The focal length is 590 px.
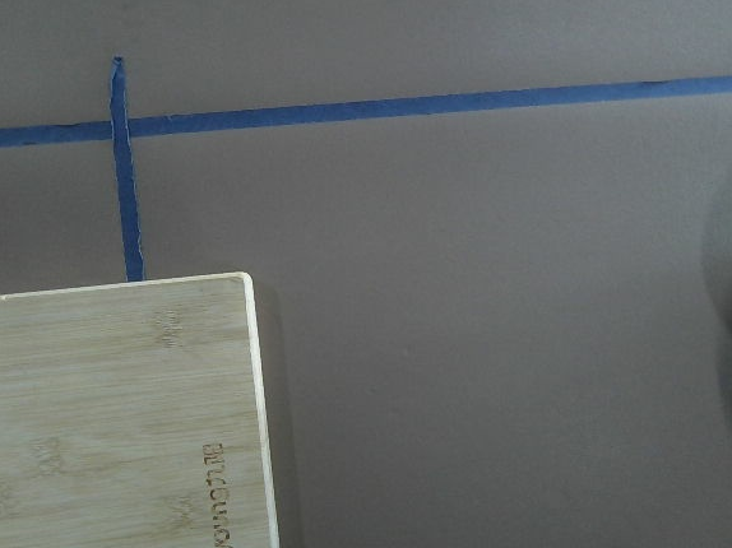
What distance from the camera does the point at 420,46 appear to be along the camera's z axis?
334 mm

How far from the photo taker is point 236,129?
1.061 feet

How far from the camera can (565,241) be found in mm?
341

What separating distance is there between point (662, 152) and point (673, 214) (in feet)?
0.122

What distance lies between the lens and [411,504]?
330 mm

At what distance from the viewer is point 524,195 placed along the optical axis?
339 mm

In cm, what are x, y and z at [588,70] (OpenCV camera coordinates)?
(12.9, -11.8, 34.3)

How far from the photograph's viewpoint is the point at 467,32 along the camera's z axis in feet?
1.105

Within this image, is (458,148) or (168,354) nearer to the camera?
(168,354)

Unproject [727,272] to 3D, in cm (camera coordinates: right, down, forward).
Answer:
(21.4, -0.1, 35.0)

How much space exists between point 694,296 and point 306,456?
24.3cm

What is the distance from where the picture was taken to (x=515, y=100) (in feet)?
1.111

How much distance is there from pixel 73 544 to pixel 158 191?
18.5 centimetres

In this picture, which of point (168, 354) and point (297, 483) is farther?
point (297, 483)

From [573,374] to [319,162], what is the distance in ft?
0.616

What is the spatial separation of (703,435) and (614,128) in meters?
0.188

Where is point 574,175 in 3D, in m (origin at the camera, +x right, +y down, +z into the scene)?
(0.120, -0.057, 0.342)

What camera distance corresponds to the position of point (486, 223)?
1.103 feet

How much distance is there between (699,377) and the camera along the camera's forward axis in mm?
347

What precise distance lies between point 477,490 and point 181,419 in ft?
0.547
